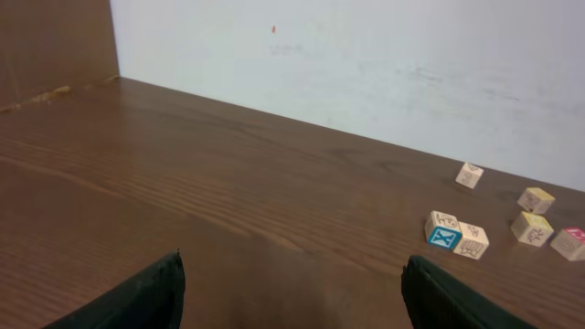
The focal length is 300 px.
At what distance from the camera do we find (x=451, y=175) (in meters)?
0.528

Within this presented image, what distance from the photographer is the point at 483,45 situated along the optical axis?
489 mm

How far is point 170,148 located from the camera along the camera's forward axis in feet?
1.504

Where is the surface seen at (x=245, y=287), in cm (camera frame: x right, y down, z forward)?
(-4.6, 11.4, 27.6)

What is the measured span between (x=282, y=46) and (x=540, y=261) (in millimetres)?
524

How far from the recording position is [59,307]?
233 mm

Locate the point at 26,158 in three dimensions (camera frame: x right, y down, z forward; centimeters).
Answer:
(-34.9, -0.8, 38.4)

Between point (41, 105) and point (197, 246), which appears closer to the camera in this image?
point (197, 246)

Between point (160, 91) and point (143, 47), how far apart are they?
0.335 ft

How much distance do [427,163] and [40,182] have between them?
1.935 feet

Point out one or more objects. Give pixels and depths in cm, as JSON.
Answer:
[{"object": "lone block", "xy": [471, 174], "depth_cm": 49.4}, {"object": "wall", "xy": [366, 64], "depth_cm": 54.8}]

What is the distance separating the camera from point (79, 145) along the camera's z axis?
426mm

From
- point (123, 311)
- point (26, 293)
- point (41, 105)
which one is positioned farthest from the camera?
point (41, 105)

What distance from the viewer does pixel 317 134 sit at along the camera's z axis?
1.921ft

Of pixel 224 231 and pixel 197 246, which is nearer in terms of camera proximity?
pixel 197 246

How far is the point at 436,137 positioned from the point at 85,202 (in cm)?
57.8

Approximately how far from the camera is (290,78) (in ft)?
1.953

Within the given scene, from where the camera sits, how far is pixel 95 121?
493 mm
